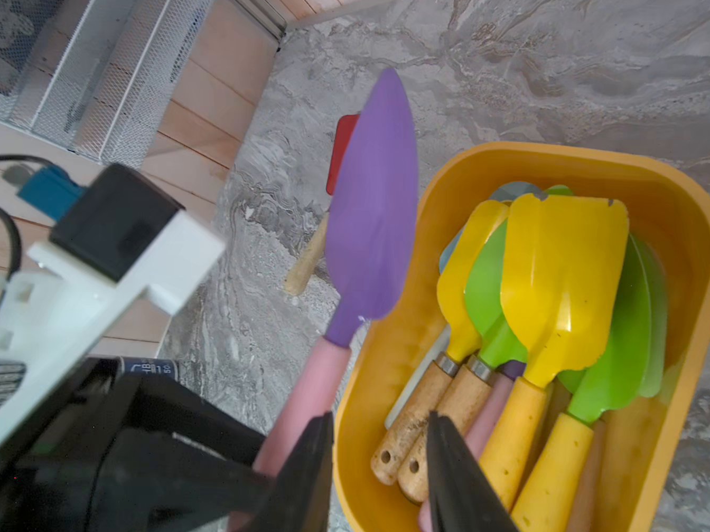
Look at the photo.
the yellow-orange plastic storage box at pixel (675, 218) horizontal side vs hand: right
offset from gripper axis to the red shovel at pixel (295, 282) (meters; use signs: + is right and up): (-0.089, -0.110)
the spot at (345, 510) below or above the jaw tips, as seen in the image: below
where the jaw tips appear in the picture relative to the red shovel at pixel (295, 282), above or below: below
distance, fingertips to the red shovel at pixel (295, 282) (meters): 0.272
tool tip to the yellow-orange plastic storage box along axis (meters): 0.110
